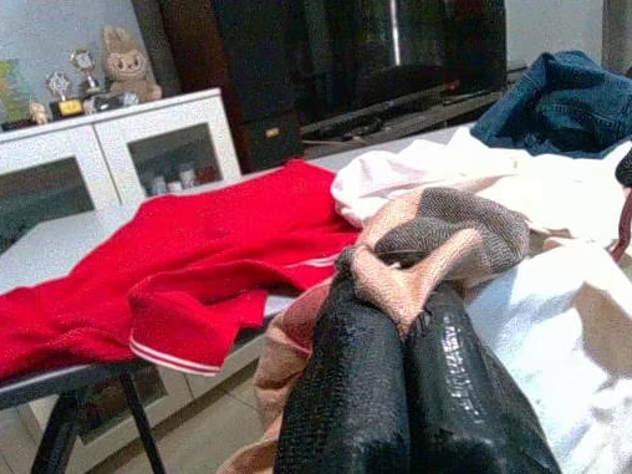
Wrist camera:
i need the depth for pixel (570, 345)
Report lengths in cm. Answer in JSON.
Answer:
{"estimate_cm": 13.1}
Between pixel (599, 411) and pixel (275, 174), what's the distance? Report lengths in cm. Answer in JSON.
Answer:
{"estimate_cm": 82.8}
how far away is pixel (576, 95) from the camera in this shot
Report lengths in cm. Answer in JSON.
Answer:
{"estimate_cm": 69.5}
What is the Euclidean distance between pixel (570, 345) and pixel (195, 244)? Report lengths in cm. Answer in JSON.
Answer:
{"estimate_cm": 56.0}
is the camera less than 7.9 cm away from pixel (599, 411)
Answer in JSON.
Answer:
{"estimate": false}
I'm checking: pixel (222, 351) further than 80 cm from the camera? Answer in JSON.
Answer:
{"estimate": false}
Where along the depth axis is pixel (195, 244), counting from the camera? Report lengths in cm. Answer in JSON.
Answer:
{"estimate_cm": 64.5}
